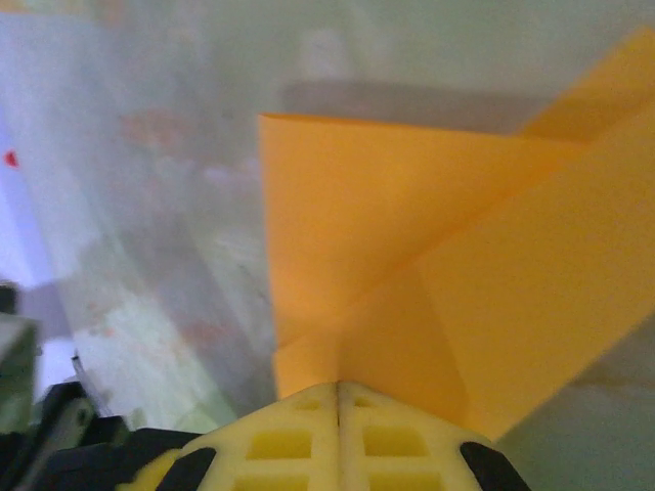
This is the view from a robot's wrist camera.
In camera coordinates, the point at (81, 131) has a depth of 23.3cm.
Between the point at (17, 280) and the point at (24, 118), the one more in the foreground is the point at (24, 118).
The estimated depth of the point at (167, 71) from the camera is 13.1cm.
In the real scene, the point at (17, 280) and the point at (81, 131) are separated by 48.9cm, point to point.
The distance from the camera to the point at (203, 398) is 19.5cm.
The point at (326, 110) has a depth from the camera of 8.3cm.
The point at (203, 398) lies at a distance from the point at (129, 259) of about 9.1cm.
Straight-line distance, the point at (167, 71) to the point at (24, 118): 33.9cm.
